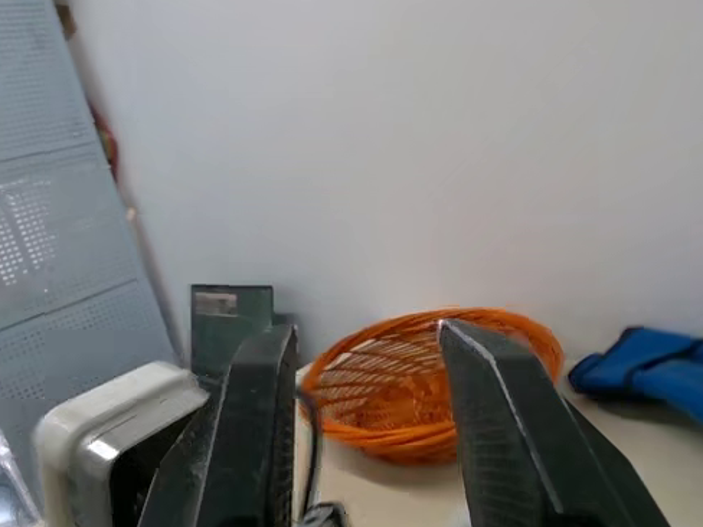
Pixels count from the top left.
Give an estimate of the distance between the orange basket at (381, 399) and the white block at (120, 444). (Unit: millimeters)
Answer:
542 millimeters
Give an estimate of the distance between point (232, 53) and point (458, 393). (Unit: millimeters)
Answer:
946 millimeters
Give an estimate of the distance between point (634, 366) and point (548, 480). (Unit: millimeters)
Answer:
540 millimeters
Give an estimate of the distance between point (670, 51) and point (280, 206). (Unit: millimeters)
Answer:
607 millimeters
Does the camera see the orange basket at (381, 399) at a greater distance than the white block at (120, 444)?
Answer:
yes
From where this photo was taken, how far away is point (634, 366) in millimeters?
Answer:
538 millimeters
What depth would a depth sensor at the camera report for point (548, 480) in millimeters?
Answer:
62 millimeters
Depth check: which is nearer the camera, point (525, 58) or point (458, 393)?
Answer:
point (458, 393)
